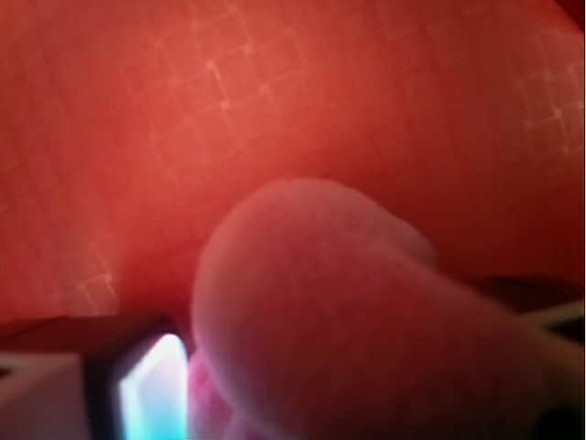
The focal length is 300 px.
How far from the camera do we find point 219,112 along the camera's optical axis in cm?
6.0

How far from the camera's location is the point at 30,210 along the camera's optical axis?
68 mm

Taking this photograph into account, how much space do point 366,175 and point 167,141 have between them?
0.042m

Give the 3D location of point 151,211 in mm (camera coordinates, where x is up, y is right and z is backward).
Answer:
(3, -28, -65)

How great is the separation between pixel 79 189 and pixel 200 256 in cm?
3.1

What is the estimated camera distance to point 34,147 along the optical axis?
0.065m

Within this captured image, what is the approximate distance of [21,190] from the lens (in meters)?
0.067

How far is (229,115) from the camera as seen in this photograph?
2.37 inches

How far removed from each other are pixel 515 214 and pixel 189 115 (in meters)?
0.071

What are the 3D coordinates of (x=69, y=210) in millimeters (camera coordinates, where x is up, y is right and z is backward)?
(3, -48, -67)

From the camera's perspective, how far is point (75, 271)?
7.0 cm

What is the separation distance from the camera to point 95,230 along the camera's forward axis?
67 mm

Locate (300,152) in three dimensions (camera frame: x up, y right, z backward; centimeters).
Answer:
(1.4, 0.5, -6.1)

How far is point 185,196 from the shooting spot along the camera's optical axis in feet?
0.211

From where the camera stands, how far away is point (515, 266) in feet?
0.207

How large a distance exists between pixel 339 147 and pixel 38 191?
6.9cm

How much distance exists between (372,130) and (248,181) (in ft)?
0.088
